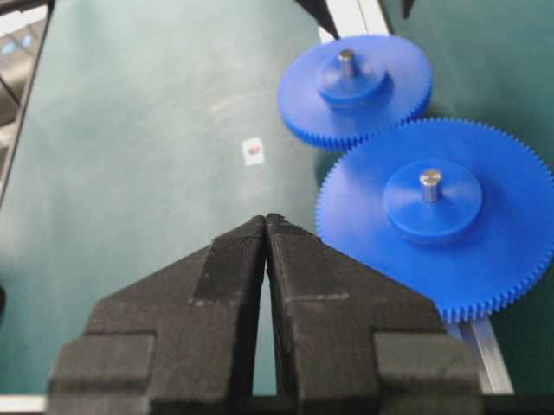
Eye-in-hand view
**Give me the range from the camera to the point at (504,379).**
About 31.4 centimeters.

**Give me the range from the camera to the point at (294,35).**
About 59.7 centimeters.

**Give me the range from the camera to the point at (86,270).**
About 48.7 centimeters.

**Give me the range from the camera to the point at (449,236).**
About 34.1 centimeters.

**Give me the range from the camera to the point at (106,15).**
About 72.8 centimeters.

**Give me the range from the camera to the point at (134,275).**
About 46.9 centimeters.

